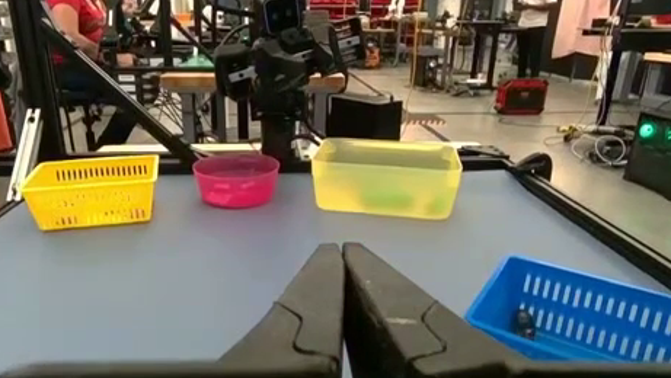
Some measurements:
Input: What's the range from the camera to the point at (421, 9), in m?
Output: approximately 4.74 meters
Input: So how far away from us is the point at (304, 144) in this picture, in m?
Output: approximately 0.81 meters
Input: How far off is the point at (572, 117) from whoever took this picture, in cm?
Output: approximately 473 centimeters
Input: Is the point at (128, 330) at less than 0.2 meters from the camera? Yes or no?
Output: no
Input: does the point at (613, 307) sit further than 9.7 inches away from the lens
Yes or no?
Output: yes
